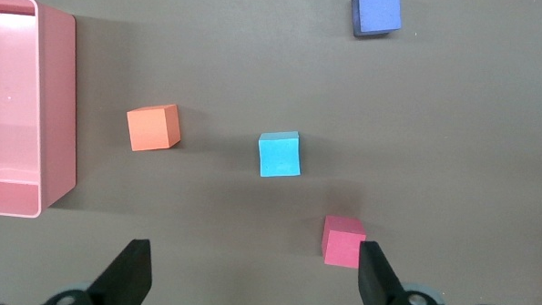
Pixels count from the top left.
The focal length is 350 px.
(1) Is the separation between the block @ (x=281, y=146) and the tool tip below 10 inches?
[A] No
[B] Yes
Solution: [A] No
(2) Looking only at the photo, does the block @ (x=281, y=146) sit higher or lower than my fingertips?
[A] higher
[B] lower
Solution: [A] higher
